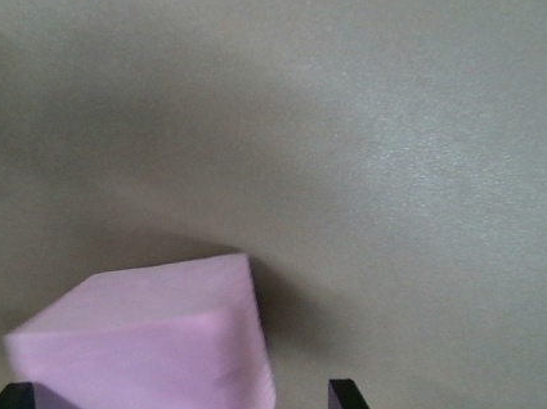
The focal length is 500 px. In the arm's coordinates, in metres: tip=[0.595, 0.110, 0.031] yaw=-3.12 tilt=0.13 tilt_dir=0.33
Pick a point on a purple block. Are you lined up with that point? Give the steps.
Purple block: at (146, 362)
Going straight down, the gripper lands at: (183, 387)
Gap right in the picture ≈ -0.005 m
Gap up in the picture ≈ 0.023 m
Picture right, in the arm's axes = (cos(yaw), sin(yaw)) = (cos(-3.12), sin(-3.12)) = (-1.000, -0.022)
Picture up, in the arm's axes = (-sin(yaw), cos(yaw)) = (0.022, -1.000)
Move = gap right × picture right + gap up × picture up = -0.005 × (-1.000, -0.022) + 0.023 × (0.022, -1.000) = (0.006, -0.023) m
Target = tip + move = (0.595, 0.110) + (0.006, -0.023) = (0.601, 0.087) m
Length of the move = √(0.006² + (-0.023)²) = 0.024 m
Lined up (within 0.02 m)? 0.024 ≥ 0.02, so no
